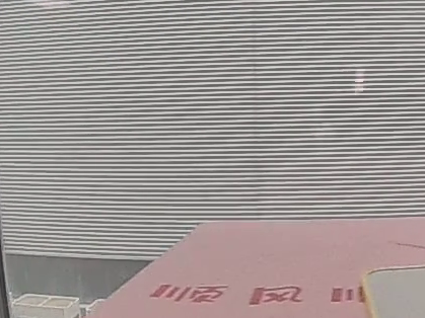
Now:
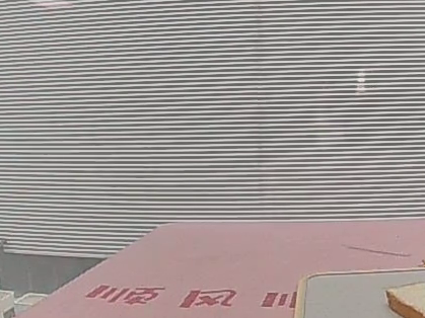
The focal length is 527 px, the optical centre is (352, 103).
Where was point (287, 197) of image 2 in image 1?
[310, 196]
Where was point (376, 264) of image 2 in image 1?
out of view
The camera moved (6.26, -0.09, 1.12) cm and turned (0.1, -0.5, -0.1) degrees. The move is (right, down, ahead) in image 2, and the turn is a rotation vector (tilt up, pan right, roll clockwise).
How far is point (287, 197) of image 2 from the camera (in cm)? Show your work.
In image 1: (310, 196)
Lens distortion: small
Without the rotation = (310, 196) rotated by (-0.1, 0.5, 0.1) degrees = (314, 197)
Parallax in x = 314 − 287 = 27 px
Pixels from centre = 314 − 352 = -38 px
Depth = (focal length × move right − pixels from centre × move ahead) / parallax = (527 × 6.26 − (-38) × 1.12) / 27 = (3299.02 − (-42.56)) / 27 = 3341.58 / 27 = 123.8 cm
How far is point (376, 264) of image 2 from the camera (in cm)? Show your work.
In image 1: out of view, so can't triangulate
Depth by eye ≈ 56.4 cm
